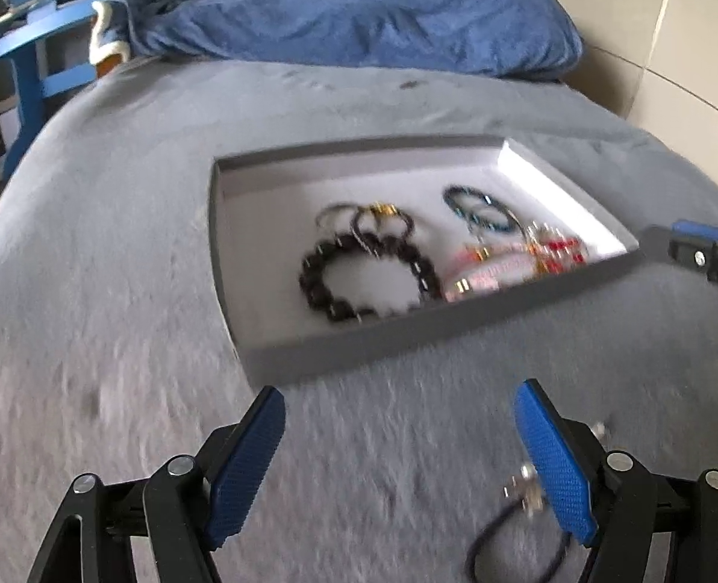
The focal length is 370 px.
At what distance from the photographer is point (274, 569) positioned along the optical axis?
111mm

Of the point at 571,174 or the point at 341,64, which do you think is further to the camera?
the point at 341,64

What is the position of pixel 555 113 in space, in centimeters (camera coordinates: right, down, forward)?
(39.2, -36.9, 61.8)

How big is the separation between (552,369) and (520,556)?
0.349ft

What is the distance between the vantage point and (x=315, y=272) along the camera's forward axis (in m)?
0.213

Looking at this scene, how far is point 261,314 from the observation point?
0.654 ft

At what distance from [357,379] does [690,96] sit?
155.6 cm

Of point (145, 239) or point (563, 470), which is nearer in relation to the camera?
point (563, 470)

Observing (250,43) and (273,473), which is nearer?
(273,473)

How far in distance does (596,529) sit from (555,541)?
0.096 metres

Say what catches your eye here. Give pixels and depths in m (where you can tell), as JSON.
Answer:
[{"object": "grey tray", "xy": [401, 342], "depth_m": 0.178}, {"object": "rumpled blue blanket", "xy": [370, 23], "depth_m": 0.766}, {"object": "black cord bracelet", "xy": [476, 550]}]

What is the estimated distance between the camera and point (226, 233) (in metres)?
0.240

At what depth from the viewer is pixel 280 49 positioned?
75.8 cm

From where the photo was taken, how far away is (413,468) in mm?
145

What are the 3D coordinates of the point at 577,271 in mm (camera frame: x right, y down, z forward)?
(134, -12, 200)

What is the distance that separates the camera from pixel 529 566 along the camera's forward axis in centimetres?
11.0

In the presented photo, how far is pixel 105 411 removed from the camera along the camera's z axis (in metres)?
0.150

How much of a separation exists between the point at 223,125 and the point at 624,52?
1.658 meters
